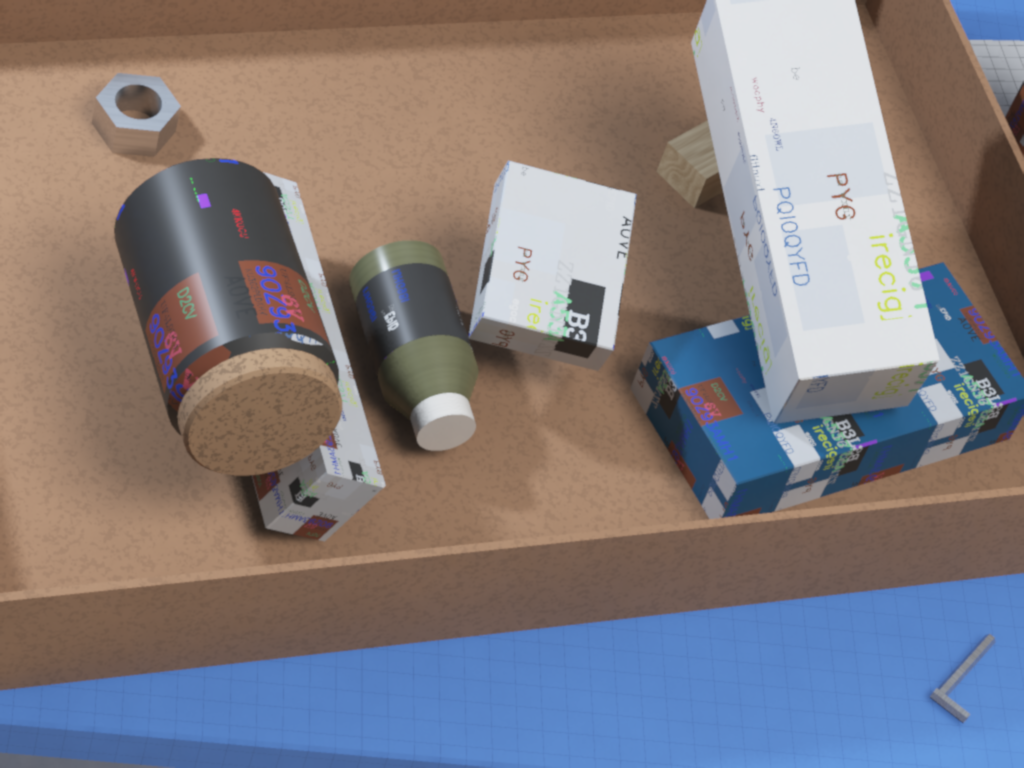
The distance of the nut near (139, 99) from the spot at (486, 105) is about 19 centimeters.
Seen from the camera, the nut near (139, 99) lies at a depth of 163 centimeters.
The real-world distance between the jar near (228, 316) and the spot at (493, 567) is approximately 17 centimeters.
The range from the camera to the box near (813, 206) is 152 centimeters.
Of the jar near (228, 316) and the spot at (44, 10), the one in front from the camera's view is the jar near (228, 316).
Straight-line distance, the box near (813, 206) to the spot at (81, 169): 38 centimeters.
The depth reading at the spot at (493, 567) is 144 centimeters.
